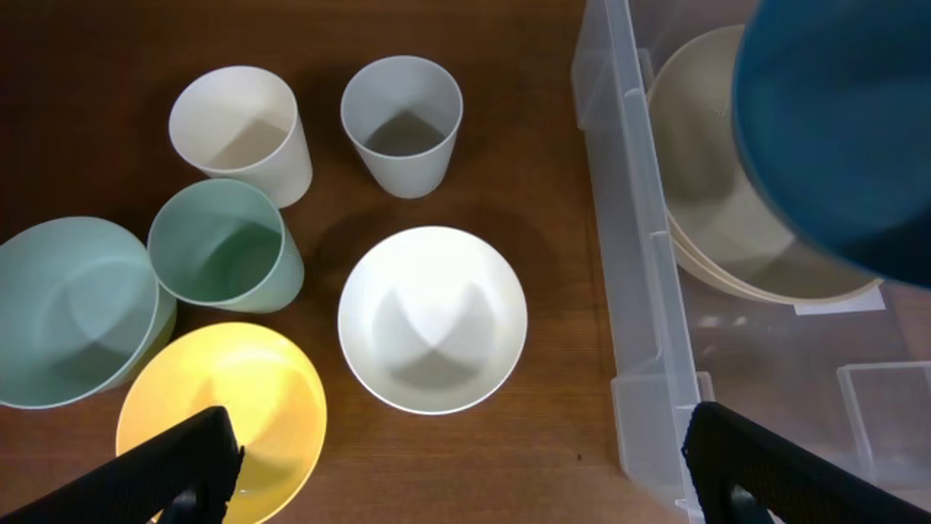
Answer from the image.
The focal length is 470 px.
Question: How far forward, along the gripper's axis, is the yellow bowl near (234, 366) from the tips of the jaws, in centimetres? Answer in JSON.
Answer: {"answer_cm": 18.9}

Question: left/right + up/down from the tool axis to the white cup near (234, 122)
(in centimetres) Answer in JSON. Use signs: + is right and up.
Answer: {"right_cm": -16.6, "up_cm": 1.4}

Question: sideways offset the container near (706, 341) vs gripper
(in centimetres) Answer in JSON. Positive means right.
Answer: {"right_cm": 17.8}

Question: Current distance from fingertips to the white bowl near (431, 303), in centimetres? Answer in JSON.
Answer: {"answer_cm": 25.4}

